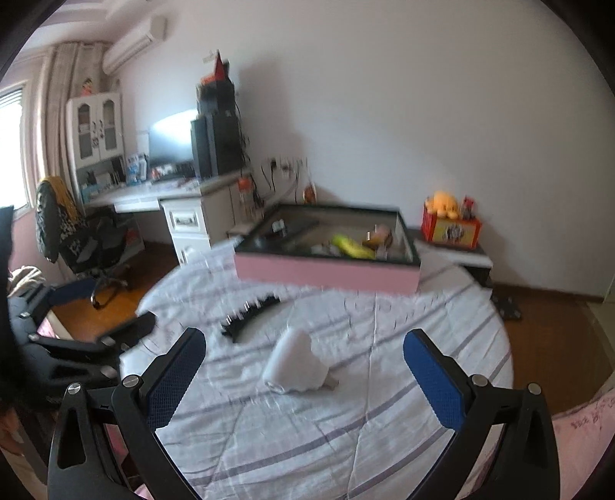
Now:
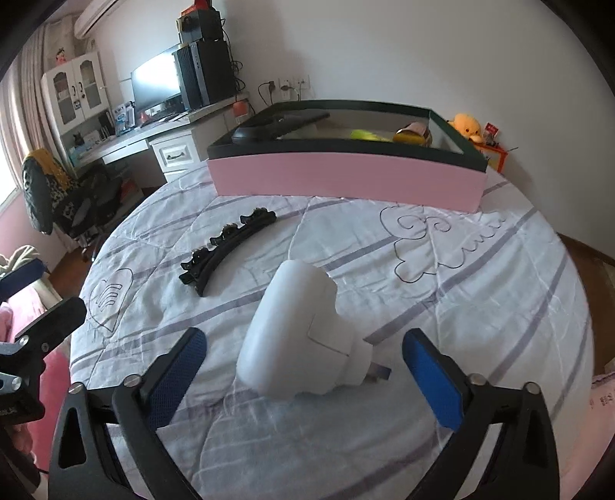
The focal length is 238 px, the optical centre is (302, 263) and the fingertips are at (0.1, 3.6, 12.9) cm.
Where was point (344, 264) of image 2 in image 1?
[318, 331]
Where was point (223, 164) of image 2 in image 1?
[243, 260]
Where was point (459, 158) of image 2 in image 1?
[402, 263]
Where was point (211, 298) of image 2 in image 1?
[241, 345]
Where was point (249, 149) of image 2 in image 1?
[262, 252]
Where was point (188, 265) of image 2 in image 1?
[226, 326]
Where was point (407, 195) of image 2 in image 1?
[365, 285]
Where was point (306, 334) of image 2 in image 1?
[296, 364]
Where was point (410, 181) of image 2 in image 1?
[366, 279]
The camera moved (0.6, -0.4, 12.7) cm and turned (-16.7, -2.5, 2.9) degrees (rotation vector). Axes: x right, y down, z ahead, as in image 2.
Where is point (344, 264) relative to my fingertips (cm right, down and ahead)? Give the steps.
Same point in image 1: (318, 331)
Lens distortion: too large to triangulate
Depth by eye ≈ 16.1 cm
Right of the camera = (x - centre x) · depth / focal length = (344 - 302) · 16.1 / 238 = 2.8 cm
Down from the camera = (y - centre y) · depth / focal length = (264 - 263) · 16.1 / 238 = 0.1 cm
Offset = (right, down, depth) - fingertips = (2.8, 0.1, 16.1) - (0.1, 3.6, 12.9) = (2.7, -3.5, 3.2) cm
Would closing now pinch that exact spot? no
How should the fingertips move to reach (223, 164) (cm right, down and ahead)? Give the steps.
Same point in image 1: (243, 260)
Lens distortion: too large to triangulate
Depth by eye ≈ 21.9 cm
Right of the camera ≈ -8.1 cm
Down from the camera ≈ -10.1 cm
Offset = (right, down, depth) - fingertips = (-8.1, -10.1, 21.9) - (0.1, 3.6, 12.9) = (-8.2, -13.7, 9.0) cm
Would closing now pinch that exact spot? no
